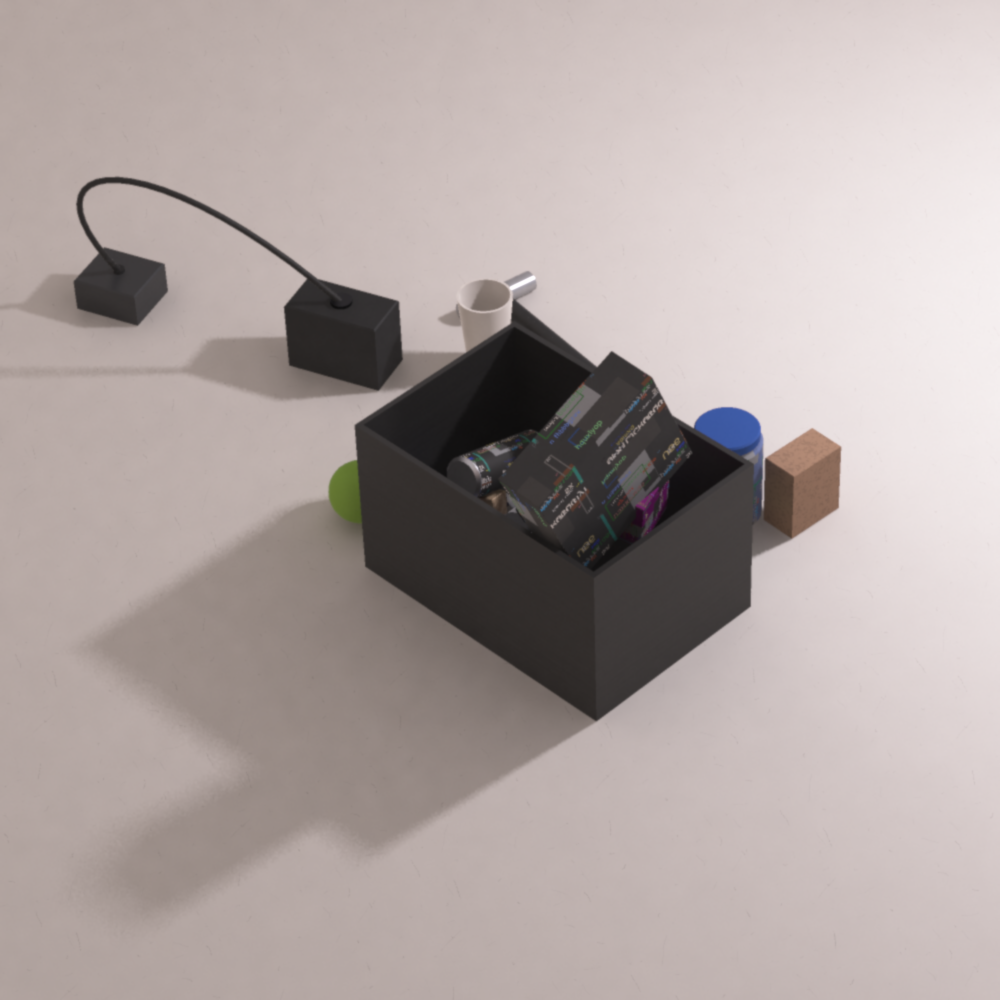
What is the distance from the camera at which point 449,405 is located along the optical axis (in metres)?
4.146

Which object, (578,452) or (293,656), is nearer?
(578,452)

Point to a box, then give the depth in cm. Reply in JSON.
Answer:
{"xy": [596, 461], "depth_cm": 382.9}

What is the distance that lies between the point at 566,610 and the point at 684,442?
232mm

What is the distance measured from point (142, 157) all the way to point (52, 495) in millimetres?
701

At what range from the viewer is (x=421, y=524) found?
404.2 cm

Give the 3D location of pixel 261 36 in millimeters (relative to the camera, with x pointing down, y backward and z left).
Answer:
(-662, -5037, 340)

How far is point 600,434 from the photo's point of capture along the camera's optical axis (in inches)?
149.99

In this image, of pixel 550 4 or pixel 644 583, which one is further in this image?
pixel 550 4

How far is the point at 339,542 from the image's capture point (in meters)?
4.219

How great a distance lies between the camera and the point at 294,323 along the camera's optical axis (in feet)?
14.499

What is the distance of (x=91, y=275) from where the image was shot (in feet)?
14.921

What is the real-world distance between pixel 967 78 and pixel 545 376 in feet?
3.419

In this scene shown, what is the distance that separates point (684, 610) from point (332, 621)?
0.420 meters

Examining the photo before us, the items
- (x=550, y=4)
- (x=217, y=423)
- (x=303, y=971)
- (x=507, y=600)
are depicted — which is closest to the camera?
(x=303, y=971)

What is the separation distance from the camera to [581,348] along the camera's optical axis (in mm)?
4483

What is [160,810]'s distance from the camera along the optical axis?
12.781 ft

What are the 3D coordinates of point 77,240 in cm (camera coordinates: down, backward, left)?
(-34.5, -468.7, 56.1)
